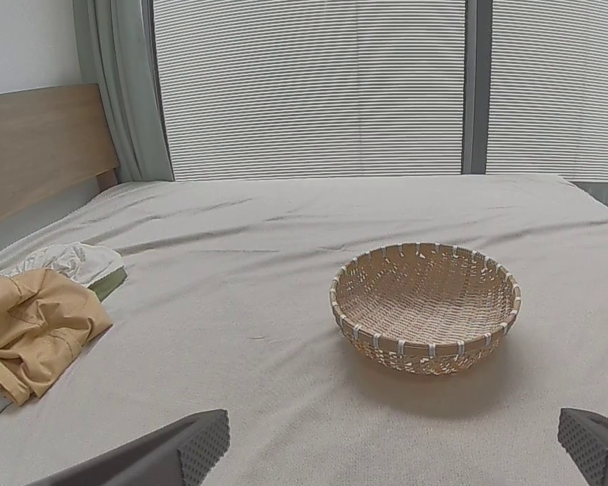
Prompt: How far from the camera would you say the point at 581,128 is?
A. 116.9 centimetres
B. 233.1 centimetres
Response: A.

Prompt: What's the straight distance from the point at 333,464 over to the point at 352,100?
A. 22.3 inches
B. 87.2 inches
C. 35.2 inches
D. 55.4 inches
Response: D.

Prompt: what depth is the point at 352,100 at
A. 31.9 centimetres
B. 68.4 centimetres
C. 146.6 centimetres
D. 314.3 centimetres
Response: C.

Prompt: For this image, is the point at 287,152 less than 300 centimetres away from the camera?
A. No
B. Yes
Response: B.

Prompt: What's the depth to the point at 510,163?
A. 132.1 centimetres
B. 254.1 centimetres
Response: A.

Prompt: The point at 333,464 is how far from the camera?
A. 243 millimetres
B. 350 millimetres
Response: B.

